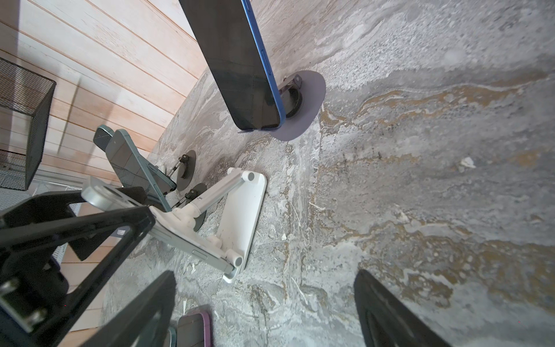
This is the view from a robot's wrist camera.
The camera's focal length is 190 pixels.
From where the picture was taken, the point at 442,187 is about 119 millimeters away.
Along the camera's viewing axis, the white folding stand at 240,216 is 237 millimeters out.
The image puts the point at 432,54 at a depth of 142 millimeters.
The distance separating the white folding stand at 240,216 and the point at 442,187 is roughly 187 millimeters.
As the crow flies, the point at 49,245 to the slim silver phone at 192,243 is 95 millimeters.
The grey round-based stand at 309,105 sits 214 millimeters from the camera.
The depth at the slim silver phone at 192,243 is 181 millimeters.
